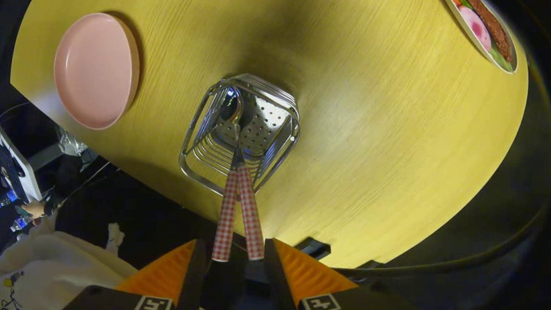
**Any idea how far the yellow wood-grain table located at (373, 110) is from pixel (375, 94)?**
2.1 cm

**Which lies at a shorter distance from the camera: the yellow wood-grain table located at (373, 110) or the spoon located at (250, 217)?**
The spoon

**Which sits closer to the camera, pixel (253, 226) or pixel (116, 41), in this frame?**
Pixel (253, 226)

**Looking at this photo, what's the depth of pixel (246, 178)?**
15.5 cm

